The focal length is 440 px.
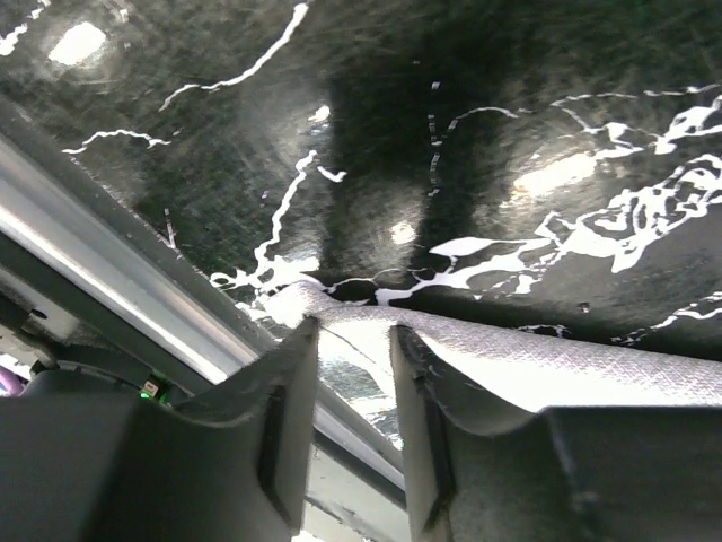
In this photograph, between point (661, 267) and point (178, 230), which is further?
point (178, 230)

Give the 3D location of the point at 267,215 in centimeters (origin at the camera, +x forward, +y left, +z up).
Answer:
(12.4, 2.7, 1.7)

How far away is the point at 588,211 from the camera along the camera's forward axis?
106 mm

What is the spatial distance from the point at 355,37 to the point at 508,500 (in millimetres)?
84

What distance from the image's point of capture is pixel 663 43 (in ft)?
0.258

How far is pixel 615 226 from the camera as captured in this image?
0.108 metres

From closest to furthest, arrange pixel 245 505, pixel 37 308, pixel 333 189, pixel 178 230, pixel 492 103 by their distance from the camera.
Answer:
pixel 245 505
pixel 492 103
pixel 333 189
pixel 178 230
pixel 37 308

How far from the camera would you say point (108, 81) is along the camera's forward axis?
0.102 metres

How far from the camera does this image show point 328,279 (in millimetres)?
139

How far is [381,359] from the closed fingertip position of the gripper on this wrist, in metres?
0.020

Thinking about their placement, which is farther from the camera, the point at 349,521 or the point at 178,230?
the point at 349,521

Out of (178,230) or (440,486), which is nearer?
(440,486)

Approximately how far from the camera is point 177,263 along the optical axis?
148mm

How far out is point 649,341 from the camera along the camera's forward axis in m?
0.135

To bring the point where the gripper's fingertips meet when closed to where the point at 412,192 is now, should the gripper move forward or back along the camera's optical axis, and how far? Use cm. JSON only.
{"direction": "back", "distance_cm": 3.9}

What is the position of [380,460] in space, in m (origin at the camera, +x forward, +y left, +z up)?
(0.246, -0.010, -0.104)

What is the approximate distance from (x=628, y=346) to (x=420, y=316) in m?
0.067

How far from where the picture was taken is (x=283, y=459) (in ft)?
0.267

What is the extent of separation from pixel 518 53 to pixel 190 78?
7.0 cm

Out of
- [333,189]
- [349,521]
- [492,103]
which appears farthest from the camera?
[349,521]

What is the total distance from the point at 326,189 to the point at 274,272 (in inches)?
1.56

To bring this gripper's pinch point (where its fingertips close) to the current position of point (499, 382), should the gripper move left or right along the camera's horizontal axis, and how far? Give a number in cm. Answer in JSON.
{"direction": "right", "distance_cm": 4.7}

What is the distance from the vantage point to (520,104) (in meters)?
0.091

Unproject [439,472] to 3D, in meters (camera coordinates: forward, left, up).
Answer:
(0.074, -0.013, -0.033)

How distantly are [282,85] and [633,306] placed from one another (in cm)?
11.2

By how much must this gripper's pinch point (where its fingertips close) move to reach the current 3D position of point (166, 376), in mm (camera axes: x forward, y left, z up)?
(41, 83, -25)

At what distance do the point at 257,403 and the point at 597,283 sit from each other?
97mm
